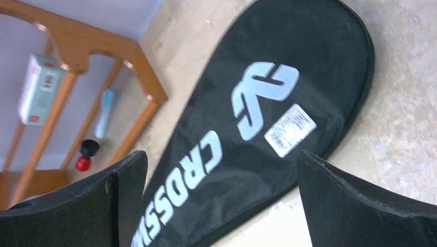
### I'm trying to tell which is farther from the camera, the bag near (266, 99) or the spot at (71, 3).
The spot at (71, 3).

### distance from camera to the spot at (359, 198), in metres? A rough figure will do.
Approximately 0.08 metres.

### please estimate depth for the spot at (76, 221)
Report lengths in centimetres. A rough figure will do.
Approximately 8 centimetres.

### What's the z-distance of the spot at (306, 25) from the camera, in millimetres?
Approximately 296 millimetres.

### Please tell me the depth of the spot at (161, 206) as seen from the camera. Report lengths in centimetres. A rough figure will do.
Approximately 44 centimetres.

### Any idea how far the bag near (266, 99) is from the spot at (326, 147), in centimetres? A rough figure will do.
Approximately 9 centimetres.

